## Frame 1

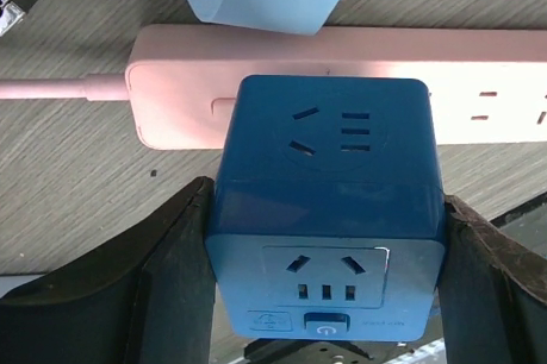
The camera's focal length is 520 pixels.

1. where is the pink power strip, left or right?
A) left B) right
B
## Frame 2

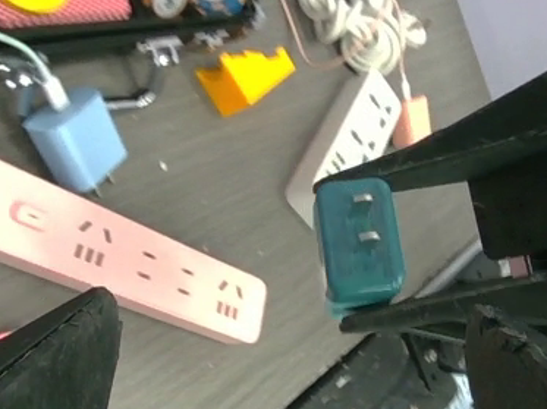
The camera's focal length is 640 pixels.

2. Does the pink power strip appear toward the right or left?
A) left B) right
A
